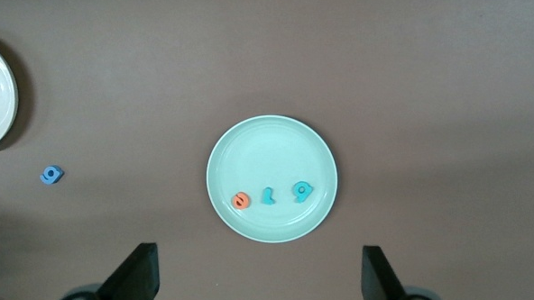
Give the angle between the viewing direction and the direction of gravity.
Approximately 13 deg

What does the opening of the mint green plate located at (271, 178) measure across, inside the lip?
Approximately 18.8cm

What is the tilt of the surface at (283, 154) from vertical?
Approximately 90 deg

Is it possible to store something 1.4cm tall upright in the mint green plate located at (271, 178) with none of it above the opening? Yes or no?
Yes

